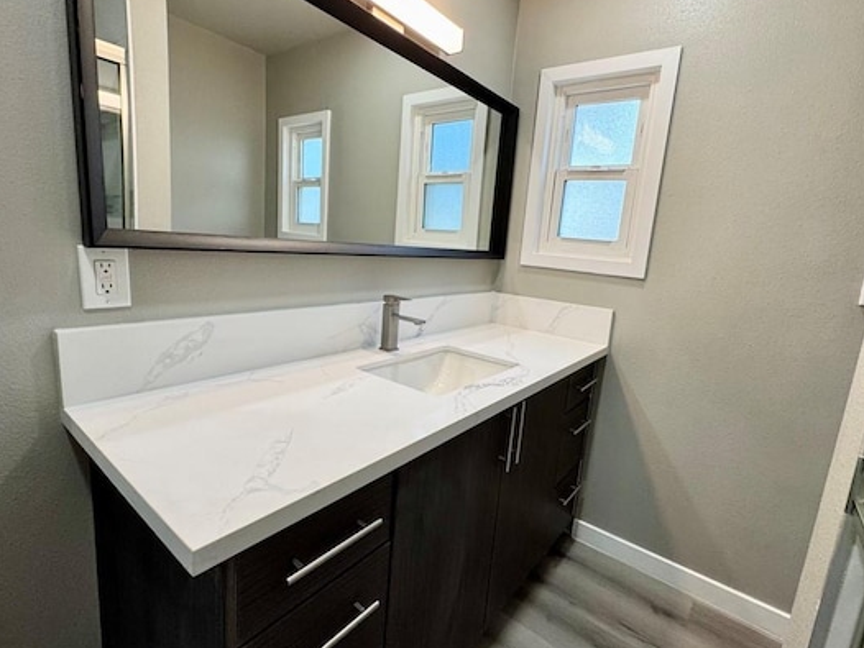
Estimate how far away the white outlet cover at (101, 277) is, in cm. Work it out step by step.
Endpoints: (103, 249), (103, 310)
Actual size ≈ 12.4 cm
Size in pixels = 310 - 249 = 61 px
Focal length ≈ 440 px
Depth = focal length × actual size / size in pixels = 440 × 12.4 / 61 = 89.4 cm
